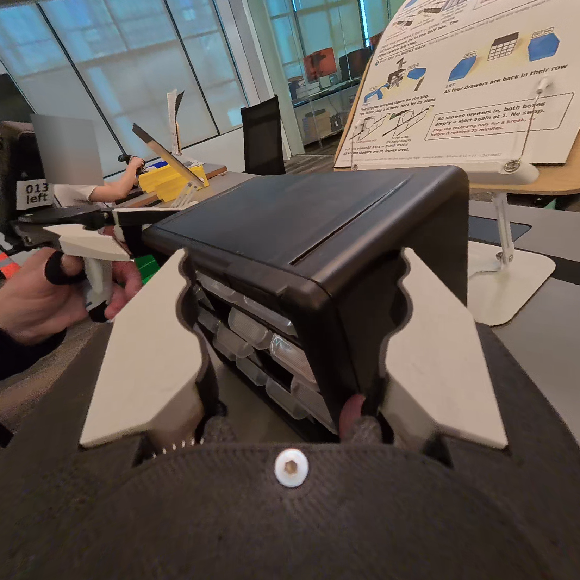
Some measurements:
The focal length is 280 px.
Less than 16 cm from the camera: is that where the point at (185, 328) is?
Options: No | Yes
Yes
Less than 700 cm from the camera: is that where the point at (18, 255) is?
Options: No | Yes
Yes
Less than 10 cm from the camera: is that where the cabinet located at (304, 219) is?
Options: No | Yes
No
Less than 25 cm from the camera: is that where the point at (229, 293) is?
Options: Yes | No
Yes
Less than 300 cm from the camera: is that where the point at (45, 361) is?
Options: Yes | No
Yes
